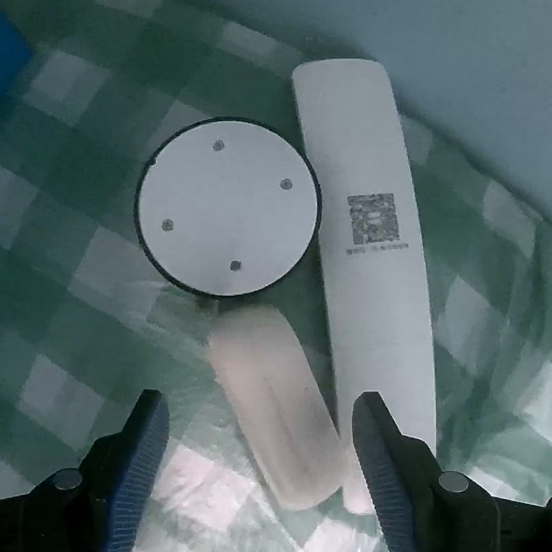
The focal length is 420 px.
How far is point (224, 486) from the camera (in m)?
0.160
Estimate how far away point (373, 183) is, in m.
0.145
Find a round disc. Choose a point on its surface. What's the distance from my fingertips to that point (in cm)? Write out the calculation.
Where the fingertips would meet: at (261, 414), depth ≈ 12.9 cm
Round disc: at (229, 198), depth ≈ 12.8 cm
Forward = object depth − fingertip depth = 12.8 − 12.9 = -0.1 cm
Right of the fingertips ≈ -1.0 cm
Down from the fingertips ≈ -6.8 cm
Total distance = √(forward² + right² + down²) = √((-0.1)² + (-1.0)² + (-6.8)²) = 6.9 cm
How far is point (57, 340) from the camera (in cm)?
15.7
